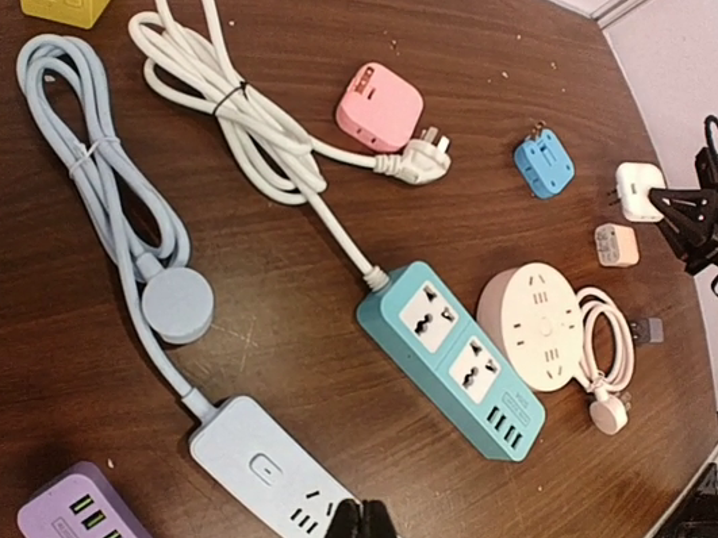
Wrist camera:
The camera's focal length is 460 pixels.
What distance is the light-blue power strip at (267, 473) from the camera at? 21.4 centimetres
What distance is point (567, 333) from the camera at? 33.9 centimetres
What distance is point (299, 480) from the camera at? 22.2 centimetres
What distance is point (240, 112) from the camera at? 25.3 centimetres
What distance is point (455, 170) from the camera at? 36.1 centimetres
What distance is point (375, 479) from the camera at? 27.0 centimetres
